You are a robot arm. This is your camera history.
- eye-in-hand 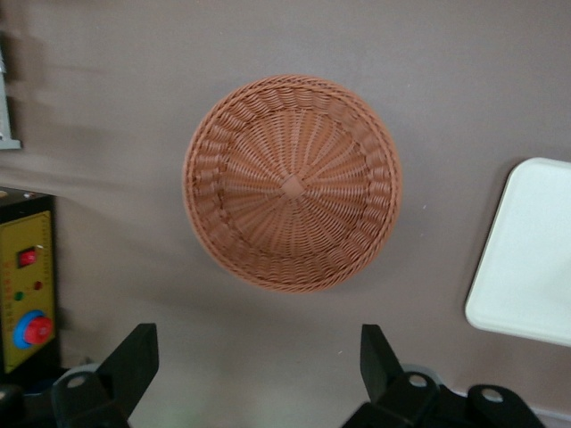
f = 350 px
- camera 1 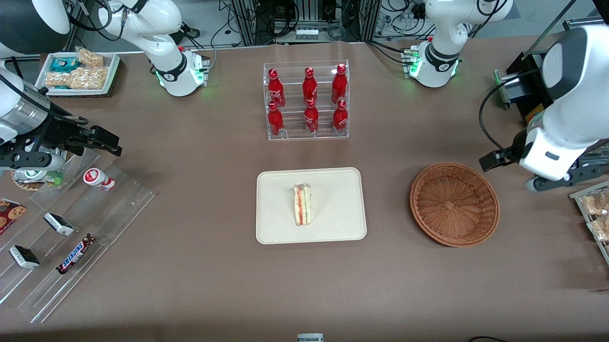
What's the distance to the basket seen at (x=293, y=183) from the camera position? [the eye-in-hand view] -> roughly 506 mm
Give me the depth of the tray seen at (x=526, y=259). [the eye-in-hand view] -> roughly 512 mm
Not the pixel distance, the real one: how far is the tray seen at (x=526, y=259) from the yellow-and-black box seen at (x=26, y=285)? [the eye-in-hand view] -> roughly 750 mm
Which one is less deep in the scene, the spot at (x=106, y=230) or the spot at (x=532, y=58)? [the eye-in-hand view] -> the spot at (x=532, y=58)
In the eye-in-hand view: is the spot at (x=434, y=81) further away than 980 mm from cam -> nope
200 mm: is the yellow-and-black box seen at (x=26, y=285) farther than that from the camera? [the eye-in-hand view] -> yep
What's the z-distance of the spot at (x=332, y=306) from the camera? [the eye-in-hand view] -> roughly 559 mm
